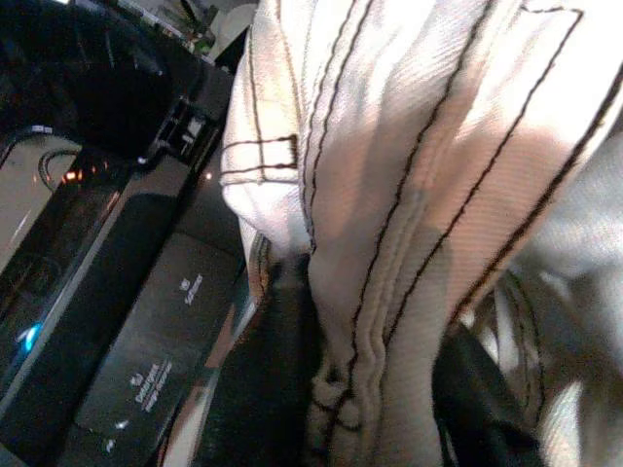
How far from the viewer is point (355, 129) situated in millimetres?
63

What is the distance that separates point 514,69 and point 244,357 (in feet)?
0.20

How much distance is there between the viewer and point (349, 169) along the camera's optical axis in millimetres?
63

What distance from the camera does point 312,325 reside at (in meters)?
0.06

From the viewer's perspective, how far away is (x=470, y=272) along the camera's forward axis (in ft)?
0.20

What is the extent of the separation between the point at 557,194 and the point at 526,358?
0.07m

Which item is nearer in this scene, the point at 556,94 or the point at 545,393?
the point at 556,94

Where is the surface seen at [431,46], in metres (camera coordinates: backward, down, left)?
(-0.060, -0.028, -0.018)

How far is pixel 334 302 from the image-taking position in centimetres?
6.3

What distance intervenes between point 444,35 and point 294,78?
1.47 inches

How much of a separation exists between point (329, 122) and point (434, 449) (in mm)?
54

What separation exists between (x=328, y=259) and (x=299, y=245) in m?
0.02

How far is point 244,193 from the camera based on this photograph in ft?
0.31

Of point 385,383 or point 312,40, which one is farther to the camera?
point 312,40

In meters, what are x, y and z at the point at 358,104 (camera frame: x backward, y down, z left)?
(-0.064, -0.021, -0.007)

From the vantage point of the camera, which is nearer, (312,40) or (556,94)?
(556,94)

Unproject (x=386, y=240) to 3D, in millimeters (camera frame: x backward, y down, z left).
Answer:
(-59, 1, -11)

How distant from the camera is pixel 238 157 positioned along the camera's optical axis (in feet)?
0.31

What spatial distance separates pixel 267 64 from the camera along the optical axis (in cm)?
9.1

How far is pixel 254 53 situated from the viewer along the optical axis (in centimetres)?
9.3

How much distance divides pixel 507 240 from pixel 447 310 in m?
0.01
